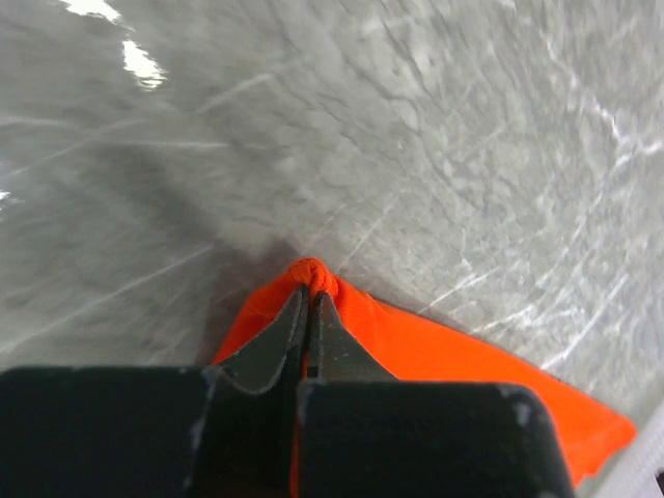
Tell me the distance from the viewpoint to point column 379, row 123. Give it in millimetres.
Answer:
180 millimetres
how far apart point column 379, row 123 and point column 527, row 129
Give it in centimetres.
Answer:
10.5 centimetres
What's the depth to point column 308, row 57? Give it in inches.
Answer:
6.0 inches
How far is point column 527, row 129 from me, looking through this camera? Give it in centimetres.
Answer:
23.1 centimetres
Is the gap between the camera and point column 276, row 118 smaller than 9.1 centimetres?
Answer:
nope
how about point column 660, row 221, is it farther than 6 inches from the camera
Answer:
yep
